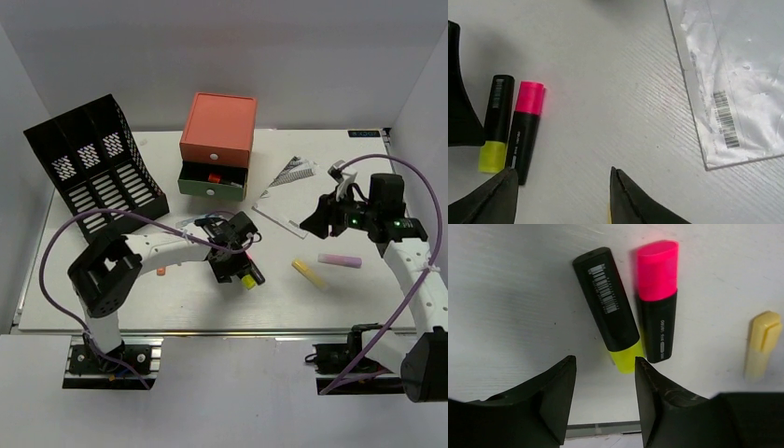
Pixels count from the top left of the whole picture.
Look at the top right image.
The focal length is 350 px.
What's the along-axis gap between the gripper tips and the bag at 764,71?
I'd say 15.0 cm.
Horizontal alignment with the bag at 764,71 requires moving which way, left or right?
Right, no doubt.
